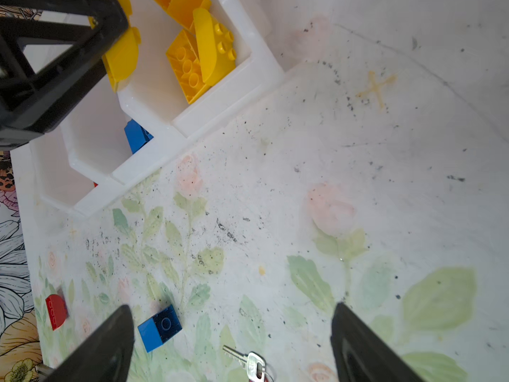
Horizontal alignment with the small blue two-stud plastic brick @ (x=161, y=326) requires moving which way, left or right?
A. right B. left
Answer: B
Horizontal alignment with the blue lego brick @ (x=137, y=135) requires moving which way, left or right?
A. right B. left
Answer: B
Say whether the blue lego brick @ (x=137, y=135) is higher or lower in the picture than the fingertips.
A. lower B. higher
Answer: B
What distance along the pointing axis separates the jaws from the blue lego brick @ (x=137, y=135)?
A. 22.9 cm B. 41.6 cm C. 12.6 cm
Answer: A
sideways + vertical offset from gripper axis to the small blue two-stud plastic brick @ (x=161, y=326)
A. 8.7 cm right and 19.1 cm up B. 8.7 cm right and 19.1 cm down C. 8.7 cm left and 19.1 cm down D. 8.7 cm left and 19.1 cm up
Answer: C
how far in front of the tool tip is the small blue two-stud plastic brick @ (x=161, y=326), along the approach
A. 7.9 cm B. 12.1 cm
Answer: B
